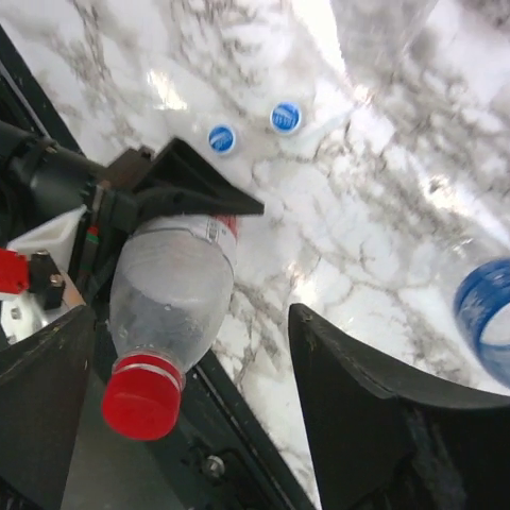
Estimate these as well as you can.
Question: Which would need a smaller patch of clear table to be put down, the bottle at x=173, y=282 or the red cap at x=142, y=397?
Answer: The red cap.

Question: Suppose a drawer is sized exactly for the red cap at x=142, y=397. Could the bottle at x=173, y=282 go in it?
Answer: No.

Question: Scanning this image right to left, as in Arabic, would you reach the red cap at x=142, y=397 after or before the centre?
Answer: After.

